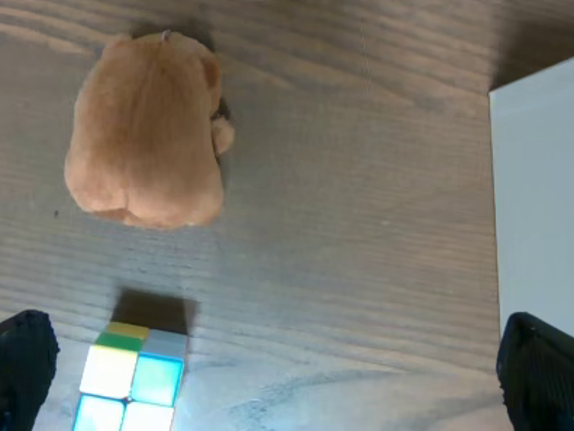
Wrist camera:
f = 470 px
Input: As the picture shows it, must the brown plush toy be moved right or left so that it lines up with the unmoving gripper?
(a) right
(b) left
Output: (a) right
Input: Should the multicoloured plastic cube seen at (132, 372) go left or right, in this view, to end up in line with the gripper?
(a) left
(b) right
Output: (b) right
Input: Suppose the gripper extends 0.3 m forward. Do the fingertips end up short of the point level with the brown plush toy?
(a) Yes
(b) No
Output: (b) No
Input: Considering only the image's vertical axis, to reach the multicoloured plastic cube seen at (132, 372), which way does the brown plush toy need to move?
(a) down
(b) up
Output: (a) down
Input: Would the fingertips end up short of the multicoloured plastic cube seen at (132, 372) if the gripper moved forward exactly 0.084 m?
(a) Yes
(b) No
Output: (a) Yes
